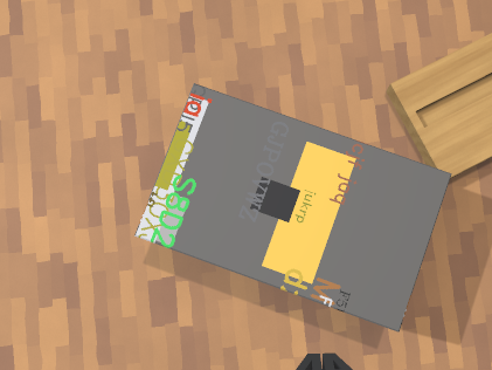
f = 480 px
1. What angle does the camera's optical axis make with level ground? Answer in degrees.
78 degrees
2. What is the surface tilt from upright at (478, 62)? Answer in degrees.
90 degrees
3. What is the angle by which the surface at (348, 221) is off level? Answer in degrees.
0 degrees
